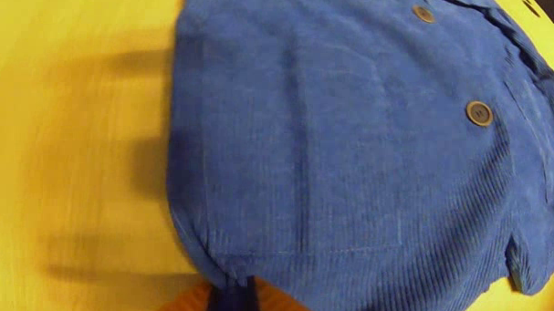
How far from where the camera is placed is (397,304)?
137 mm

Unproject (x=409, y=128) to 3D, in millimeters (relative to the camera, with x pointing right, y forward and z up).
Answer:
(88, 180, 22)

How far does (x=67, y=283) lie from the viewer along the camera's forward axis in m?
0.13

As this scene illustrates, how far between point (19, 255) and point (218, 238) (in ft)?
0.47

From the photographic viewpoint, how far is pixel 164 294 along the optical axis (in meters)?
0.14

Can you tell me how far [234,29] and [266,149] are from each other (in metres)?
0.11

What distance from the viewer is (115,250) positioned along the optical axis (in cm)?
13.9

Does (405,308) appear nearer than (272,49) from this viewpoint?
Yes

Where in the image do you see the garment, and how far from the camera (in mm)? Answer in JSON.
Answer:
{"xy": [342, 150], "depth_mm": 167}

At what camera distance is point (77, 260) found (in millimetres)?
134

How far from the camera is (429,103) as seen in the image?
0.19 m

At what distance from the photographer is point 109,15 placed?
0.19 metres

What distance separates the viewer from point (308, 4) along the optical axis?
0.669ft

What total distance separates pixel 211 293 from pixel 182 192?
0.06m

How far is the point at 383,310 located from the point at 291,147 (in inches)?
4.68

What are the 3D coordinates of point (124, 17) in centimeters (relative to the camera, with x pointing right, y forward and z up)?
(-11.6, 19.0, 13.2)

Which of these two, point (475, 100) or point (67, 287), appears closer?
point (67, 287)
